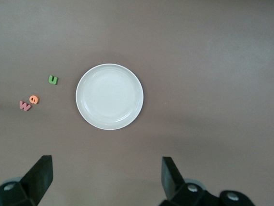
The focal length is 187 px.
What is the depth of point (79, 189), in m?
0.62
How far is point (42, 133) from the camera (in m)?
0.59
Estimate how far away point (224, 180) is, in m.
0.61
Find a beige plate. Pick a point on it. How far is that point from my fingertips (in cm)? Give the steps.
Where the fingertips would meet: at (108, 160), depth ≈ 16.4 cm
Beige plate: at (109, 96), depth ≈ 56.9 cm
Forward = object depth - fingertip depth = 56.9 - 16.4 = 40.5 cm
Right of the fingertips ≈ -2.6 cm
Down from the fingertips ≈ -4.8 cm
Straight-line distance = √(forward² + right² + down²) = √(40.5² + (-2.6)² + (-4.8)²) = 40.9 cm
